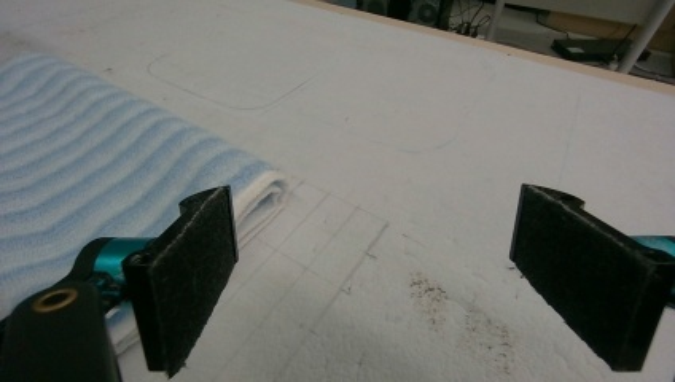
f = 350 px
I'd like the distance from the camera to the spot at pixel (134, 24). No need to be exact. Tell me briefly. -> The spot at pixel (134, 24) sits 15 in from the camera.
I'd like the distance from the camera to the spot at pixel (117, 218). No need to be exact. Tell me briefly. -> The spot at pixel (117, 218) sits 7 in from the camera.
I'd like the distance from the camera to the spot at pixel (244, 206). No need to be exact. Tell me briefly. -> The spot at pixel (244, 206) sits 7 in from the camera.
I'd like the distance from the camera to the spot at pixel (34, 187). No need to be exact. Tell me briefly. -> The spot at pixel (34, 187) sits 8 in from the camera.
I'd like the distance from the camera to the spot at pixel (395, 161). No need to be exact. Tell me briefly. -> The spot at pixel (395, 161) sits 9 in from the camera.
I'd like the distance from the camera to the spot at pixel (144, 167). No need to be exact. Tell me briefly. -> The spot at pixel (144, 167) sits 8 in from the camera.
